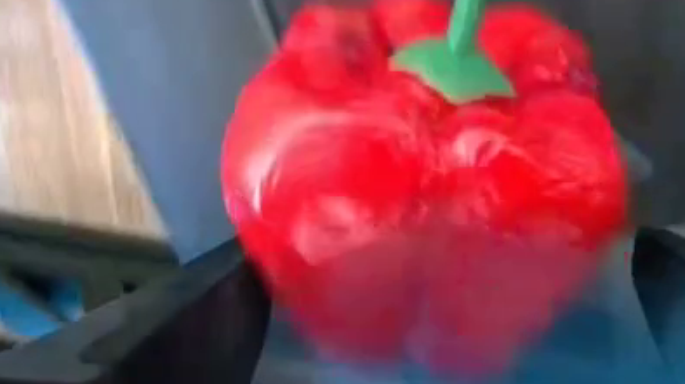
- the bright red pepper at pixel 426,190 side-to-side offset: left: 0.7 centimeters
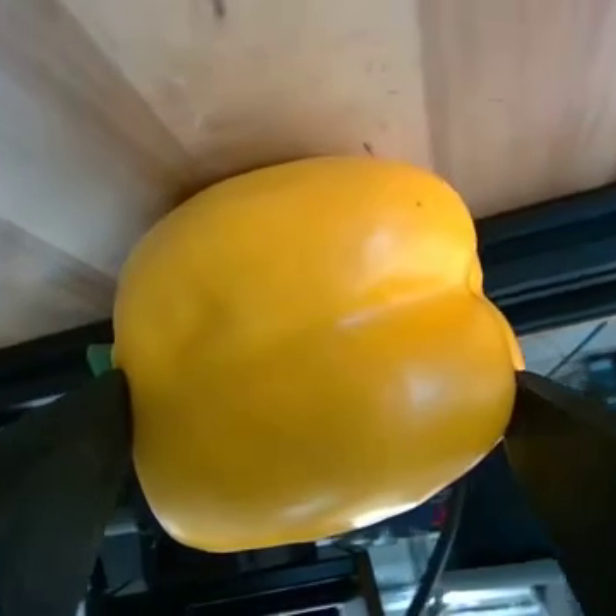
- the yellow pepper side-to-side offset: left: 0.5 centimeters
